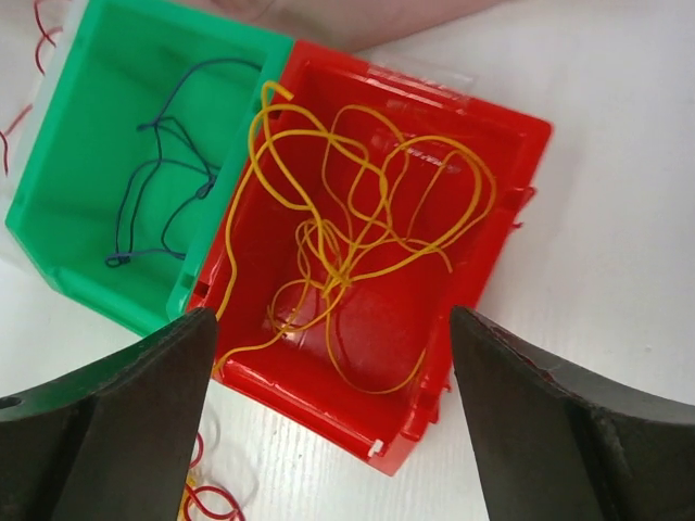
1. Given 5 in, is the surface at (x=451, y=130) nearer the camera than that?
Nope
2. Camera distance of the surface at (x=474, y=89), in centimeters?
~27.1 cm
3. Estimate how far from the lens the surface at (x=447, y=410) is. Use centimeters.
~26.7 cm
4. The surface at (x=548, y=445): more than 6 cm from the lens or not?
Yep
